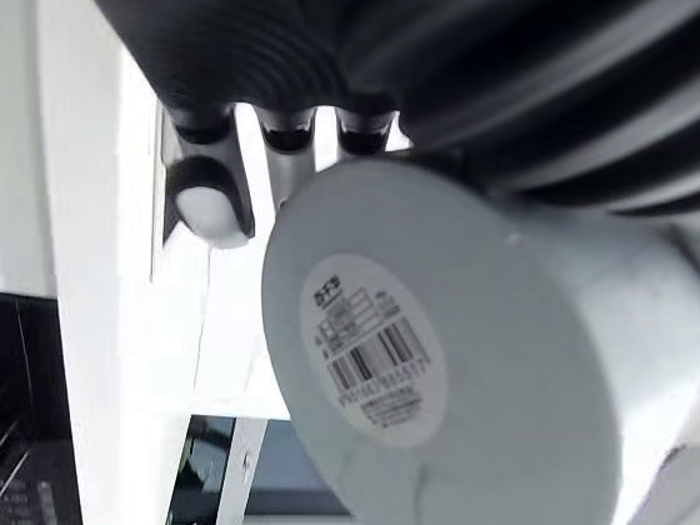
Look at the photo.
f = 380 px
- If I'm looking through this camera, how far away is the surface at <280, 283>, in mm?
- 122 millimetres
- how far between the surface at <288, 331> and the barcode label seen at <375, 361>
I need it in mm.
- 39 millimetres
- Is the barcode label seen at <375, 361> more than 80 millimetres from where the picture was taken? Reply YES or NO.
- YES
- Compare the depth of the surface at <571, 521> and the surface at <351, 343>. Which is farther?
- the surface at <351, 343>
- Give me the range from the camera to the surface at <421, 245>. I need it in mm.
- 79 millimetres
